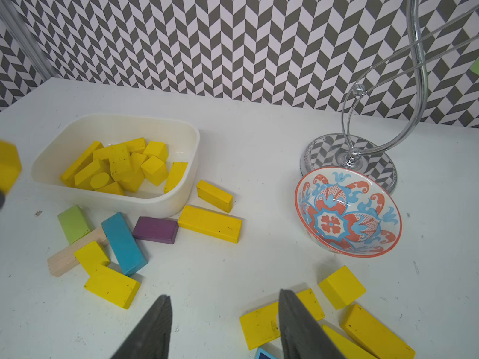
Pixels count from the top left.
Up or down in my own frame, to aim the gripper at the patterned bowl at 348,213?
In gripper coordinates, pointing straight at the patterned bowl at 348,213 requires the gripper to move down.

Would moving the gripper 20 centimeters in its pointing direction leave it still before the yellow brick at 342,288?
No.

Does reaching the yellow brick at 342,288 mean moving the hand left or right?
Compared with the jaws, the yellow brick at 342,288 is off to the right.

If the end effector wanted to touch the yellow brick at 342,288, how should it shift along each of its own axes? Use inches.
Measured from the fingertips in the gripper's frame, the yellow brick at 342,288 lies 5.6 inches to the right, 4.2 inches down and 3.7 inches forward.

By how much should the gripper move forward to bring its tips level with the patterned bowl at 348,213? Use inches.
The fingertips would draw level with the patterned bowl at 348,213 after a forward move of 7.3 inches.

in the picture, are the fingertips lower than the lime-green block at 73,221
Yes.

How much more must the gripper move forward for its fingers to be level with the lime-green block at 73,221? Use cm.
Looking down the gripper's axis, the fingertips are behind the lime-green block at 73,221 by 18.6 centimeters.

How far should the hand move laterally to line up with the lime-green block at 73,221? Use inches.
Relative to the jaws, the side-to-side position of the lime-green block at 73,221 is 8.5 inches to the left.

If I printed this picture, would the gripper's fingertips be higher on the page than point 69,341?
Yes.

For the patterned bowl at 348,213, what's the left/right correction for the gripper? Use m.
The lateral shift required before the jaws line up with the patterned bowl at 348,213 is 0.194 meters to the right.

